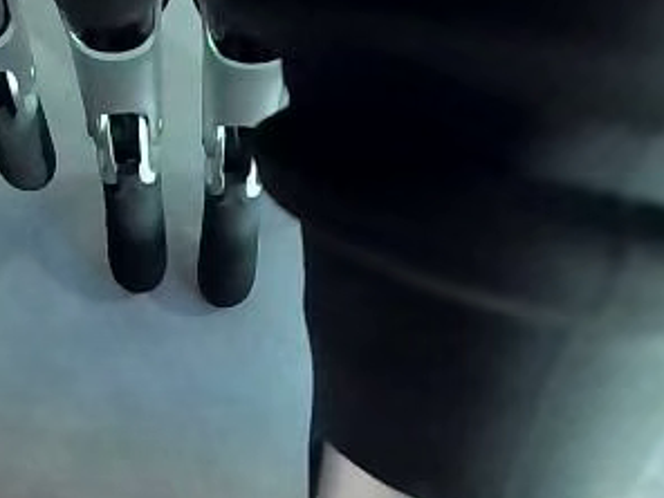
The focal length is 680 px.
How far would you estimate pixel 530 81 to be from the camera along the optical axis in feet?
0.155

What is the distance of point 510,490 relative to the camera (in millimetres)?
60

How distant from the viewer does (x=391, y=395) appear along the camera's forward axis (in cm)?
6.0

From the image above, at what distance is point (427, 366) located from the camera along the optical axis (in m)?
0.057

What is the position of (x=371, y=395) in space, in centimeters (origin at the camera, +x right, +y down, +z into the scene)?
(0.4, 1.3, 6.1)

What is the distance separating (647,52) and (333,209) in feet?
0.078

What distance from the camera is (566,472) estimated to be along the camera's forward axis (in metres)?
0.060

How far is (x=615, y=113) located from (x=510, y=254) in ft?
0.037

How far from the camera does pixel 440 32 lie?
0.048m

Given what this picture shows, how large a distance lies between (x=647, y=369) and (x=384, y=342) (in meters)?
0.021

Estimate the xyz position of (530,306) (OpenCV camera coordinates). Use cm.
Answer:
(1.5, 0.4, 5.2)

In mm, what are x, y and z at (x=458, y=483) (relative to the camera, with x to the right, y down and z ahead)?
(11, 21, 61)

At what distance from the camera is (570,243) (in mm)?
51

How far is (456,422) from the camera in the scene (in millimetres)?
58

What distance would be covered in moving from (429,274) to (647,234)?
0.016 meters

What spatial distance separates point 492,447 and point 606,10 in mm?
35

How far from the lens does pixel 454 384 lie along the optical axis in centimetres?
5.7
